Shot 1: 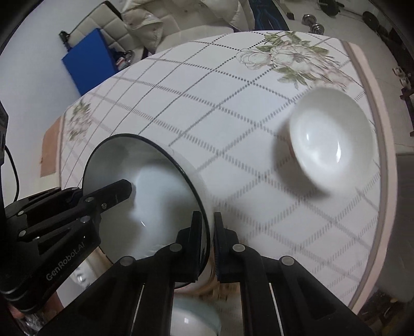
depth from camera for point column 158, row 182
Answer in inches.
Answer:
5.1 in
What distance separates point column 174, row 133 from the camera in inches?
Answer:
8.6 in
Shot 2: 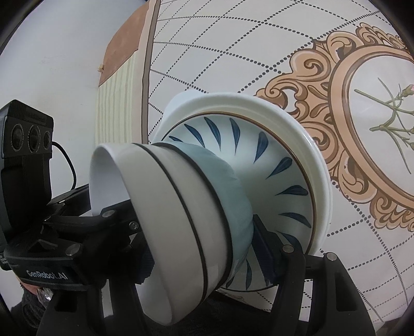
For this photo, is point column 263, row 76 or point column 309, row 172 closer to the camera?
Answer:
Point column 309, row 172
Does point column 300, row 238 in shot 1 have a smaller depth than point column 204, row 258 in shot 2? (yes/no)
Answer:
No
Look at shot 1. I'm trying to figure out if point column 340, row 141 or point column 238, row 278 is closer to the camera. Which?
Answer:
Point column 238, row 278
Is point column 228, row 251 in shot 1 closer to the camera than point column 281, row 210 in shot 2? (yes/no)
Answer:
Yes
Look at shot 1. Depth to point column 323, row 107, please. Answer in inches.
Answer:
6.0 in
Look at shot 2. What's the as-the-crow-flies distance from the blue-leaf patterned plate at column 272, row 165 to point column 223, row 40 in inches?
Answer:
6.3 in
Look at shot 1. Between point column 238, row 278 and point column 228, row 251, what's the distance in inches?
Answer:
0.6 in
